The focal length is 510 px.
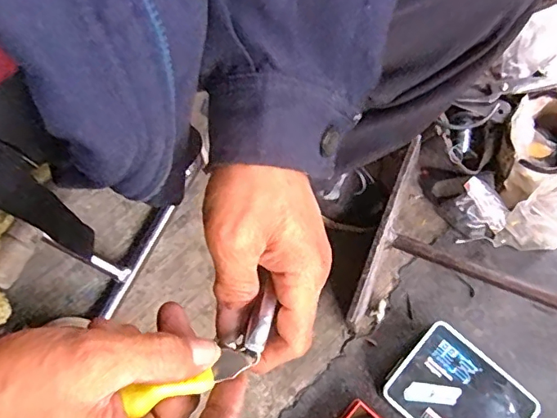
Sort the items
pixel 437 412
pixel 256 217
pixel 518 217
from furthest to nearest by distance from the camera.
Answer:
pixel 518 217 → pixel 437 412 → pixel 256 217

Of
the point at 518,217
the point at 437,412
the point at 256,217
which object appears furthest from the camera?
the point at 518,217

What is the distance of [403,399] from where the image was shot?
54.2 cm

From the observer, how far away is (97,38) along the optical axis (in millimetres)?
187

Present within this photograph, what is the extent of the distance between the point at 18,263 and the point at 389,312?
0.402 m

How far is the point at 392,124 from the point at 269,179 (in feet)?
0.811

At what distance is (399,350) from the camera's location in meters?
0.598

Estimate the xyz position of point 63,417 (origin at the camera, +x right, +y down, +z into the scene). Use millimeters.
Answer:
(-85, 85, 211)

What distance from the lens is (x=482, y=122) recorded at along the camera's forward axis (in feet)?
2.015

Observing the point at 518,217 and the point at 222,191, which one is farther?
the point at 518,217

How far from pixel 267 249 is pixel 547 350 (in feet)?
1.602

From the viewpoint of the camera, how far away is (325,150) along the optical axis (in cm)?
31.2

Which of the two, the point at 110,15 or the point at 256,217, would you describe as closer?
the point at 110,15

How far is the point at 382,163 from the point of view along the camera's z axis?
68.7 centimetres

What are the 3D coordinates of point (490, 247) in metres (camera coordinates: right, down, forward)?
(0.280, 0.050, 0.637)

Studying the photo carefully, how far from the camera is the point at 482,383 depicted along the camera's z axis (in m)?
0.543

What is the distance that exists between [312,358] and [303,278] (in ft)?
1.216

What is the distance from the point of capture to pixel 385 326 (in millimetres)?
616

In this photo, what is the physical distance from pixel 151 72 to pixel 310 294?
0.139m

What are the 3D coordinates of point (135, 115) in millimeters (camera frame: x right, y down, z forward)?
(-54, -35, 213)

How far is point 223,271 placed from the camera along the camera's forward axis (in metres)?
0.280

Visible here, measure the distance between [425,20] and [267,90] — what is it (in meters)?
0.151
